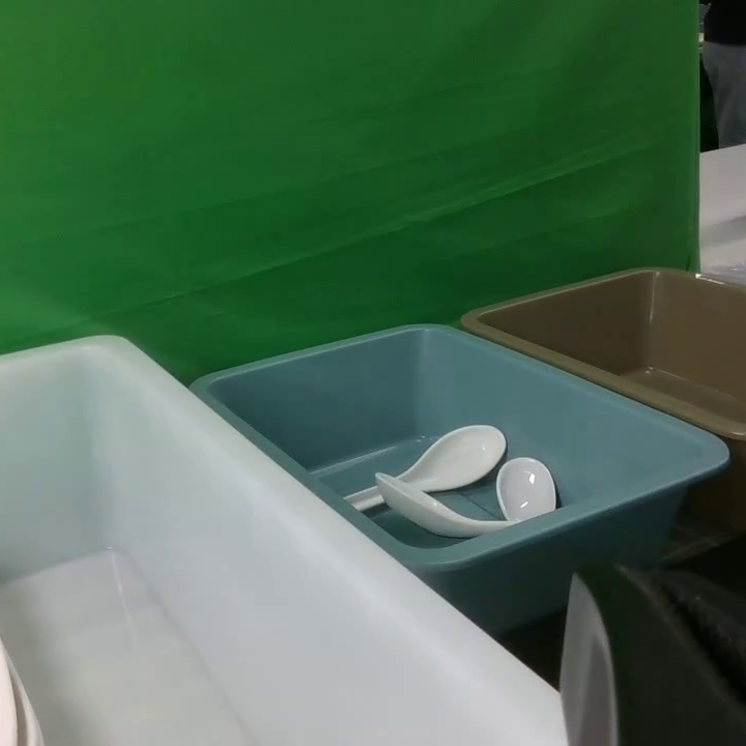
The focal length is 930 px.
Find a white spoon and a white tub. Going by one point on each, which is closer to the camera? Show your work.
White spoon: at (524, 483), depth ≈ 63.5 cm
White tub: at (211, 623), depth ≈ 48.7 cm
Comparison: 48.7 < 63.5
Closer to the camera: white tub
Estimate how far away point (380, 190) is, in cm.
71.1
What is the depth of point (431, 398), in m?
0.742
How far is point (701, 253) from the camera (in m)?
1.162
